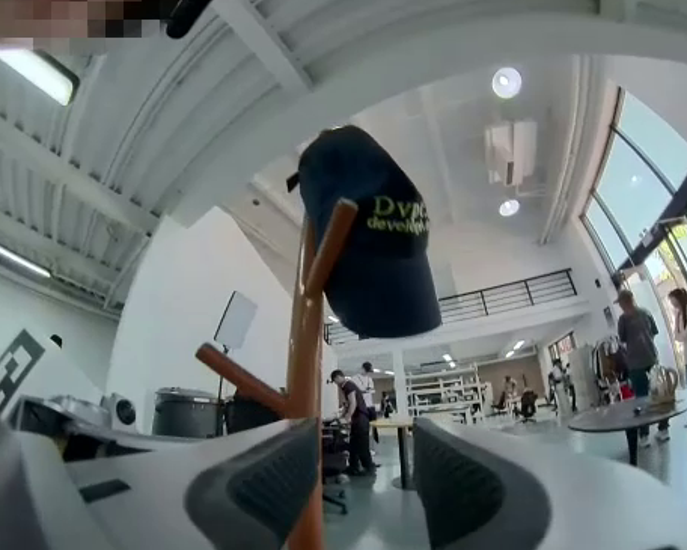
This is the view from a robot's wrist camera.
1. What's the additional depth of point column 381, row 365 compared with point column 186, row 181?
About 12.7 feet
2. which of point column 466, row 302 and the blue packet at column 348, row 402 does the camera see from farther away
No blue packet in view
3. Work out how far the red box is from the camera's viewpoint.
No red box in this image
4. What's the distance from my viewpoint to point column 410, row 243?
About 0.7 feet
5. Does this frame include the coat rack? (yes/no)
Yes
